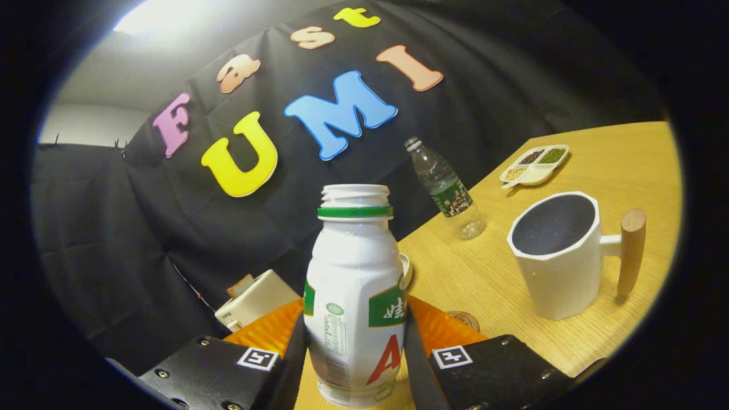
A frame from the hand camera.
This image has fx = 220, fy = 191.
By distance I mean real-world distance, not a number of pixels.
the spot at pixel (526,215) / the spot at pixel (303,84) distance: 920 mm
the spot at pixel (526,215) distance from viewpoint: 138 mm
the spot at pixel (246,191)–the spot at pixel (432,127) distance: 746 mm
nearer of the spot at pixel (545,165) and the spot at pixel (432,127): The spot at pixel (545,165)
camera depth of the spot at pixel (302,224): 742 mm
distance camera to the spot at pixel (200,284): 693 mm
the spot at pixel (303,84) camera range: 760 mm
